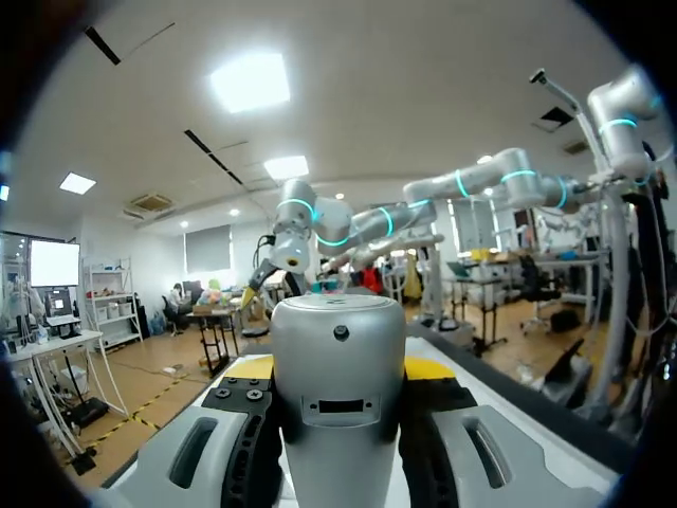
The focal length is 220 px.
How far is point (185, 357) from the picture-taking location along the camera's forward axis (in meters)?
2.39

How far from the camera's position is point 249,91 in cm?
137.4

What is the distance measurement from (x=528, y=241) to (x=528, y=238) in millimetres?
79

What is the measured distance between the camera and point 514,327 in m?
2.12

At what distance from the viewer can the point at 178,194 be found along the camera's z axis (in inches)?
117.55

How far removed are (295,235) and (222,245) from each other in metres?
4.83

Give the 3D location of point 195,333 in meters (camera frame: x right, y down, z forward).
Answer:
(-3.049, 1.480, 3.700)

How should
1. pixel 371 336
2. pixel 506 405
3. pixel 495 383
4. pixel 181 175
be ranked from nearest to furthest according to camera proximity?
1. pixel 371 336
2. pixel 506 405
3. pixel 495 383
4. pixel 181 175

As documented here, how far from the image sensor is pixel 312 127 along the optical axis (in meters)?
2.26

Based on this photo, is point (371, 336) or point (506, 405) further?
point (506, 405)

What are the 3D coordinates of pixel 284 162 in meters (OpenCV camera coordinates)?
(-0.869, -1.443, 2.955)

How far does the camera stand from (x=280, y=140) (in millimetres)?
2404

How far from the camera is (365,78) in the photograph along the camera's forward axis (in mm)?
1528

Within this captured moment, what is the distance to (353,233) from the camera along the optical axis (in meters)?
0.67

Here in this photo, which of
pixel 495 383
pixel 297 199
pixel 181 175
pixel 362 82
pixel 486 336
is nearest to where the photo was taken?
pixel 495 383

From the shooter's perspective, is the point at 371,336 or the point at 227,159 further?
the point at 227,159

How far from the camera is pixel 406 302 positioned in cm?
444.9

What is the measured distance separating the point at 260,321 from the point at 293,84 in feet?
11.45

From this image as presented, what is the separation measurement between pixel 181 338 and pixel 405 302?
460.3cm

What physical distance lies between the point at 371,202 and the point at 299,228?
16.174 feet

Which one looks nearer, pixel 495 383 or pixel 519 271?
pixel 495 383

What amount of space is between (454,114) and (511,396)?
2.88 m

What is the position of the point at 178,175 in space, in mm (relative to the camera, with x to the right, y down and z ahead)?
(-2399, -1256, 2417)
